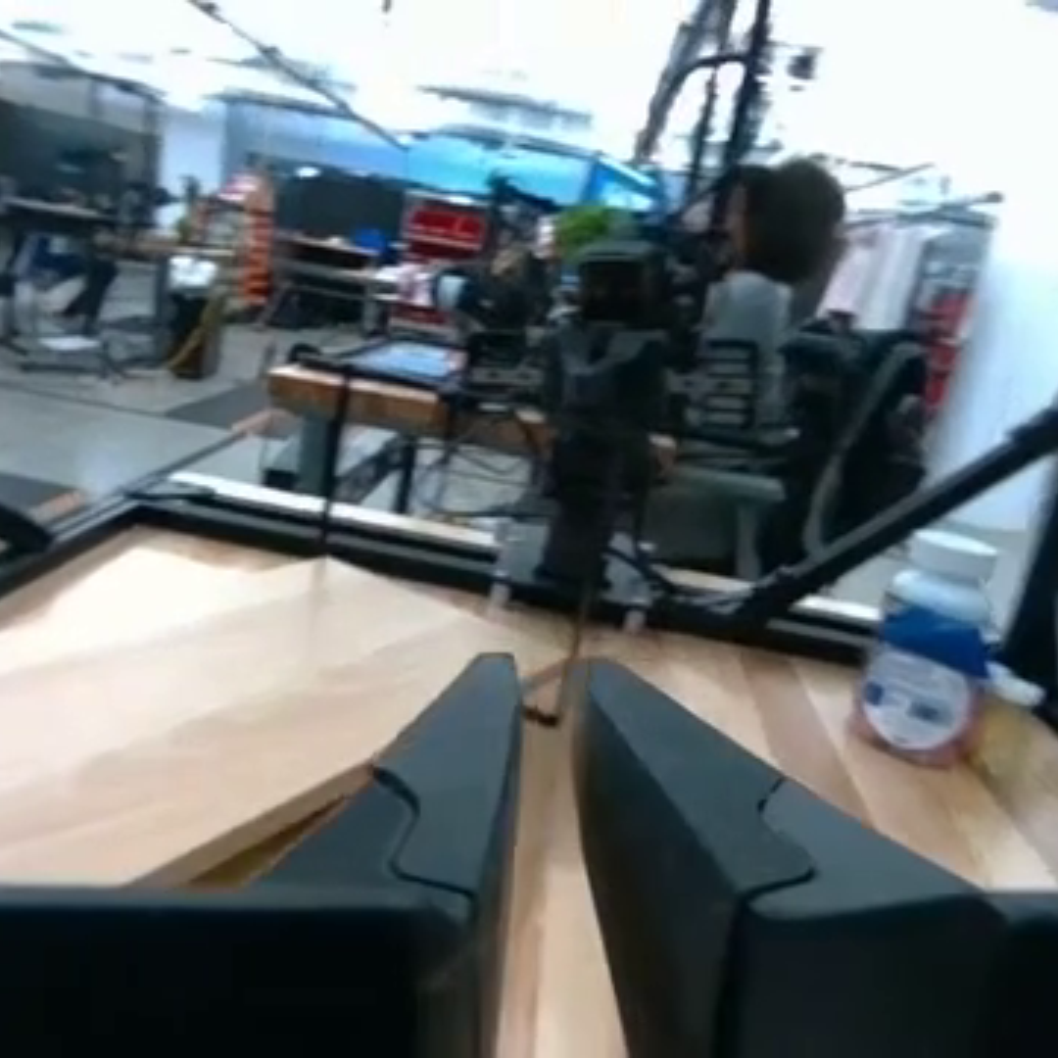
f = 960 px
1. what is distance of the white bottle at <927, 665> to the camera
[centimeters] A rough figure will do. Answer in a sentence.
In this image, the depth of the white bottle at <927, 665> is roughly 59 cm.
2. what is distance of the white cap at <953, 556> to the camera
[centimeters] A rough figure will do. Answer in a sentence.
The z-distance from the camera to the white cap at <953, 556> is 62 cm.
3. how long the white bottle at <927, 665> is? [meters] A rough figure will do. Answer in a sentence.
A ruler laid along the white bottle at <927, 665> would read about 0.14 m.
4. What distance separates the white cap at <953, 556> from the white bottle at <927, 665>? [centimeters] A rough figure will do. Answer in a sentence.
distance from the white cap at <953, 556> to the white bottle at <927, 665> is roughly 8 cm
